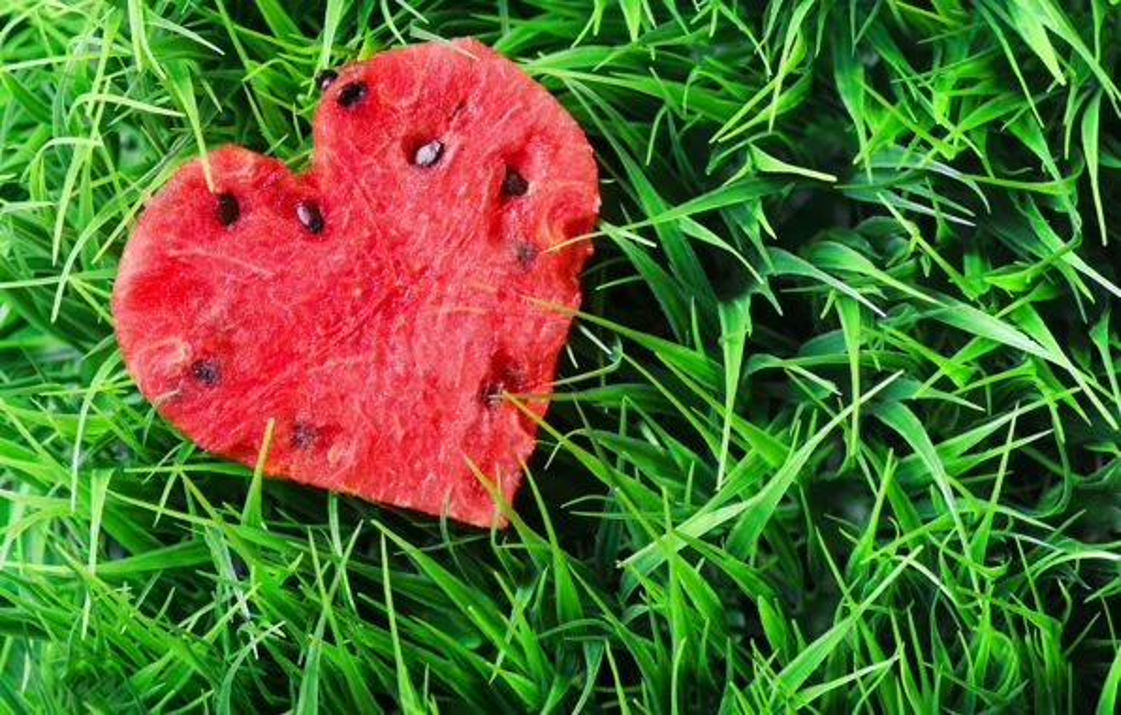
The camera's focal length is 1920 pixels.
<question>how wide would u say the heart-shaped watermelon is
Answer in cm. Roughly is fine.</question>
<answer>15 centimeters wide.</answer>
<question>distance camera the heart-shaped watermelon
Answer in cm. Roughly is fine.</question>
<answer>Somewhere near 58 centimeters.</answer>
